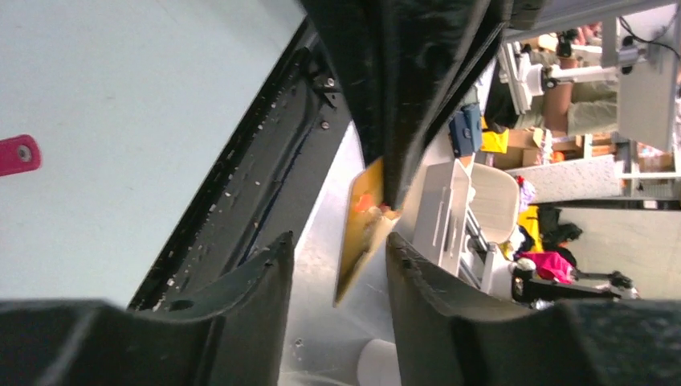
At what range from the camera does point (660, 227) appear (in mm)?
3118

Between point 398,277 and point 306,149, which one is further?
point 306,149

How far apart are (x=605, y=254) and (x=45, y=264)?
4.240m

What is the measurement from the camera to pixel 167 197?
303 millimetres

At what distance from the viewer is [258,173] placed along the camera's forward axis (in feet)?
1.240

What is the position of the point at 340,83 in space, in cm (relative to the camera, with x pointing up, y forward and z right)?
(3.4, 10.6, -0.1)

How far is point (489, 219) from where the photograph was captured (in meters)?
1.332

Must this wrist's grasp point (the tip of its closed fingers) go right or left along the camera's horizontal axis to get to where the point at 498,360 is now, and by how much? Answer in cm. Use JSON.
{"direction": "right", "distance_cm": 2.4}

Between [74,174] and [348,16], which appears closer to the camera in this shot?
[348,16]

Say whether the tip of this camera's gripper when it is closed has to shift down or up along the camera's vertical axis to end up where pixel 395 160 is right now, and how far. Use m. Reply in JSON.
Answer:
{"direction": "up", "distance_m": 0.031}

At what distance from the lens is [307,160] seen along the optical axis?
1.428 ft

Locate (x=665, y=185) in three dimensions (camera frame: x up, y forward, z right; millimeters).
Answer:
(69, 2943, 2771)

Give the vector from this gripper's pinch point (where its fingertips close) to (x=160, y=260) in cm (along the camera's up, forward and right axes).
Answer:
(-3.9, 14.9, -15.7)

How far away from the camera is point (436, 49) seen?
82mm

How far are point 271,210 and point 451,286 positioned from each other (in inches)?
12.78

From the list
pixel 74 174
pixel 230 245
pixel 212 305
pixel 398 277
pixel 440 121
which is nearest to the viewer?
pixel 212 305

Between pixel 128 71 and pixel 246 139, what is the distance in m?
0.122

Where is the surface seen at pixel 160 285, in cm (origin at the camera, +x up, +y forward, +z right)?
(-8.0, 29.8, -15.9)

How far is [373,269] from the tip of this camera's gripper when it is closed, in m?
0.419

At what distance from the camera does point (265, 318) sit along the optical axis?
0.306ft

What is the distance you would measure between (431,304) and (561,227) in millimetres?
4114

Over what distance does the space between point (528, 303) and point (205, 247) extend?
0.810m

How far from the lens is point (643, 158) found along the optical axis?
9.796ft

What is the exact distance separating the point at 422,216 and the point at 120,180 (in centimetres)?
51.5

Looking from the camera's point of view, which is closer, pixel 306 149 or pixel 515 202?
pixel 306 149

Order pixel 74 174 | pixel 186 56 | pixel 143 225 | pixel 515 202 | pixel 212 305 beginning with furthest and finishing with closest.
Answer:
pixel 515 202
pixel 186 56
pixel 143 225
pixel 74 174
pixel 212 305

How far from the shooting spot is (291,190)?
41.4cm
